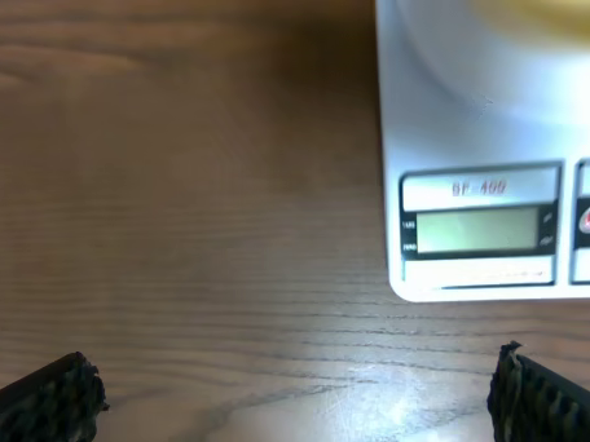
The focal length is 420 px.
The display at (497, 228) is approximately 0.7 inches in width.
The estimate for the length of the display at (497, 228) is 2.0 inches.
The z-distance from the camera to the scale at (544, 123) is 6.7 inches.
The display at (497, 228) appears at a camera distance of 7.3 inches.
